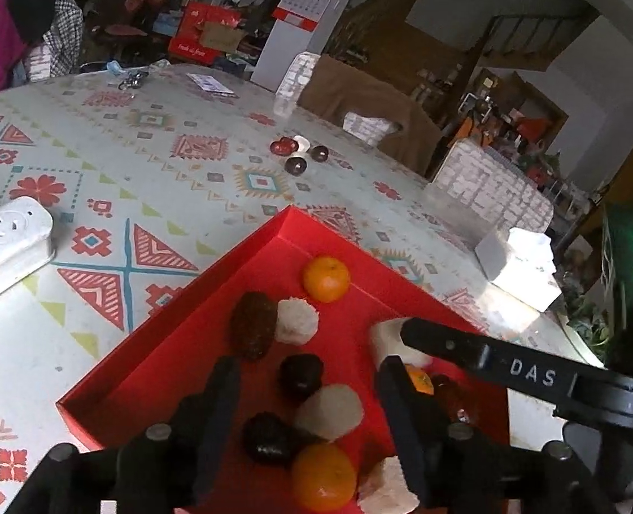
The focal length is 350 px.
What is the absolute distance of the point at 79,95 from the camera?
0.371 m

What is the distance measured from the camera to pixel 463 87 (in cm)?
277.2

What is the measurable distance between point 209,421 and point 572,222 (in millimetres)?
4352

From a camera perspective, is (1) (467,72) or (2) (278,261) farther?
(1) (467,72)

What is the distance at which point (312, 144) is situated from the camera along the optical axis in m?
0.562

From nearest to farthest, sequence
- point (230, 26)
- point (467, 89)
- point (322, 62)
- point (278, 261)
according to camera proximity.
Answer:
point (278, 261)
point (322, 62)
point (230, 26)
point (467, 89)

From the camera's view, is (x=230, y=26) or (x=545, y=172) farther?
(x=545, y=172)

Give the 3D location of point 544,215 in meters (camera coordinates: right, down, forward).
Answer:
(0.701, -0.135, 0.902)

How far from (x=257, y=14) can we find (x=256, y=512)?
2911mm

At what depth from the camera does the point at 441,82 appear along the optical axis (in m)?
3.306

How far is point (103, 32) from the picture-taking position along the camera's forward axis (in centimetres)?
206.0

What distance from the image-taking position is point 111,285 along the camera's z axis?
19.3cm

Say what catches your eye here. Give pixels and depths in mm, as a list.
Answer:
- brown oblong fruit (254, 325): 193 mm
- patterned bench (131, 158): 309 mm
- shallow red tray (131, 345): 143 mm

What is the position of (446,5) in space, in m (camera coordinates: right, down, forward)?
(1.688, -3.267, 3.393)

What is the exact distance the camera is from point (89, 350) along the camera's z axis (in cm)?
15.5

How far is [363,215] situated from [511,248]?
22.9 cm

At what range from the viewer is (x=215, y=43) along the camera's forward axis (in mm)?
2155

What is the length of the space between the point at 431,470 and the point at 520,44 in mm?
5127
